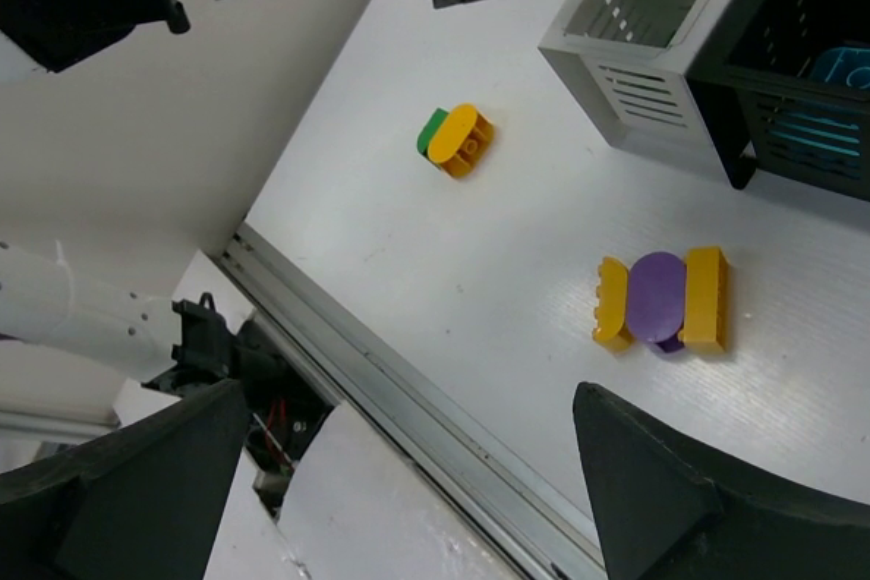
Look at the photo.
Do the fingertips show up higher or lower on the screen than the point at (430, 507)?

Higher

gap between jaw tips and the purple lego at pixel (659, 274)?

Around 28.4 cm

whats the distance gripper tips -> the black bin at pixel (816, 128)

Around 27.4 cm

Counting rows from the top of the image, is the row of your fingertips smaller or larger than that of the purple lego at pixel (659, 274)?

Larger

